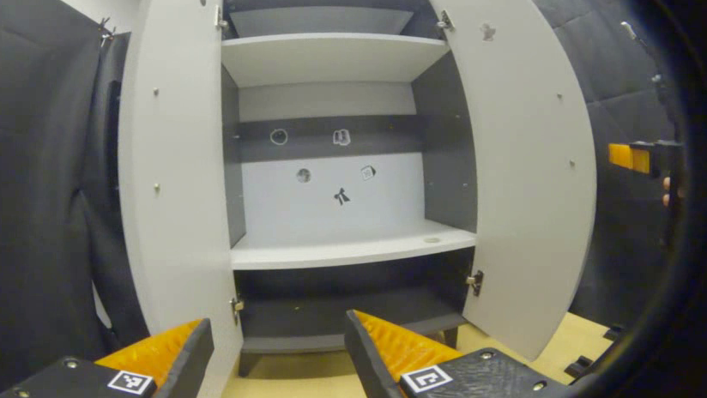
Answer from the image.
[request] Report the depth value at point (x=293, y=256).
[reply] 48.0 cm
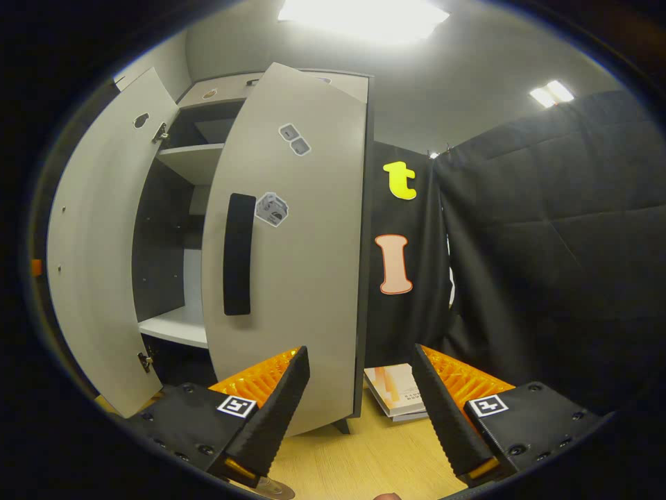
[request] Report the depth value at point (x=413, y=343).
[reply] 90.5 cm
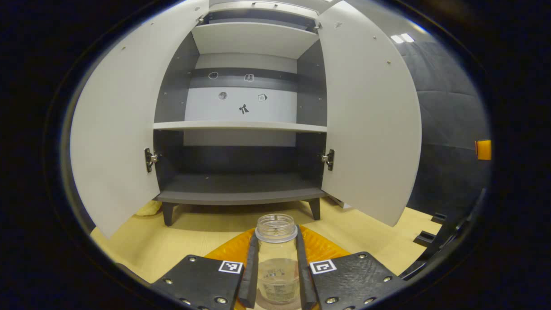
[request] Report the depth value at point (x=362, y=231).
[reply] 37.1 cm
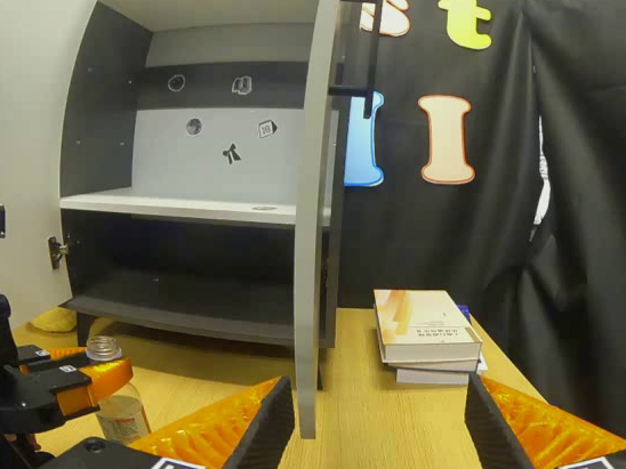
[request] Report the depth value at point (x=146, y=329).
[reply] 77.1 cm
